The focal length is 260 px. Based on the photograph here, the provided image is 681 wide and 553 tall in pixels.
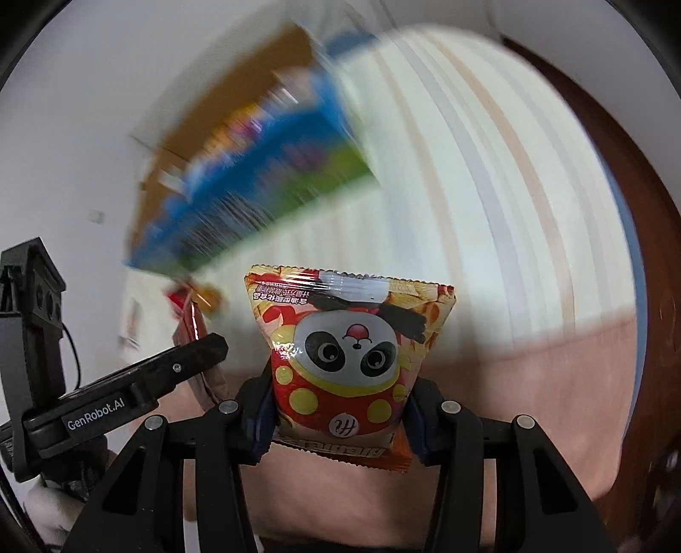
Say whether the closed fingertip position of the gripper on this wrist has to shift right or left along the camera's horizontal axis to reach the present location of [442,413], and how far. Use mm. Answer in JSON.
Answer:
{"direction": "right", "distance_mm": 32}

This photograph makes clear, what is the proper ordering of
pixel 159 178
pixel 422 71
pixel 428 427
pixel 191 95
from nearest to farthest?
pixel 428 427 < pixel 422 71 < pixel 159 178 < pixel 191 95

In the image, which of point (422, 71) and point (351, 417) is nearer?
point (351, 417)

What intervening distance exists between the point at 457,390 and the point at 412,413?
4.93 inches

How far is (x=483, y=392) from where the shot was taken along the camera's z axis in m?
0.170

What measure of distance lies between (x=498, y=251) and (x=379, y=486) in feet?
0.741

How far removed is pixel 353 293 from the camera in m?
0.081

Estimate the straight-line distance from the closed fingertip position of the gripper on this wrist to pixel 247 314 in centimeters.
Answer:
17.7

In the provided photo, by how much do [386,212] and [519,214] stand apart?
0.363ft

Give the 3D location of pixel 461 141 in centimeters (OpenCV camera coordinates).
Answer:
(10.6, -12.7, 18.3)

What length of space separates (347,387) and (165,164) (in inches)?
18.24

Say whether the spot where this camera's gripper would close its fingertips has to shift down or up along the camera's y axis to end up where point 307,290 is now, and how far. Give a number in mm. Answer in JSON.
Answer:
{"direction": "up", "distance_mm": 36}

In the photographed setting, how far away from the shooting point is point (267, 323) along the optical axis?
0.084m

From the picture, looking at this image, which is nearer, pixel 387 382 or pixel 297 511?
pixel 387 382

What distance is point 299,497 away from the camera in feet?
0.743

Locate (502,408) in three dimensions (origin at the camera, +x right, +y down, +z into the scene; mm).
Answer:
(129, 93, 162)

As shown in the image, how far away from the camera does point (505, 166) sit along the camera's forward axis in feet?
0.547

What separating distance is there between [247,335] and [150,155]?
153.2 cm

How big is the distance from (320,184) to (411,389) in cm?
20.1

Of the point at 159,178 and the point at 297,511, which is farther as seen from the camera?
the point at 159,178

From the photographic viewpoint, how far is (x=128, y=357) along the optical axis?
40.7cm

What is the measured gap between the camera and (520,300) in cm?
15.3

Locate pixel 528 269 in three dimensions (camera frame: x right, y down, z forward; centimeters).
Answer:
(13.6, -1.4, 15.3)

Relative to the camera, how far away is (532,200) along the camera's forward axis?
0.156m

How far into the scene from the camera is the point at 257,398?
0.081 m

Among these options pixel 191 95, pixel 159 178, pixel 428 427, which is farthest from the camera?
pixel 191 95

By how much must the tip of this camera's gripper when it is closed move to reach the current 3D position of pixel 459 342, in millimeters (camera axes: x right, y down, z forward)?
(88, 3, 49)
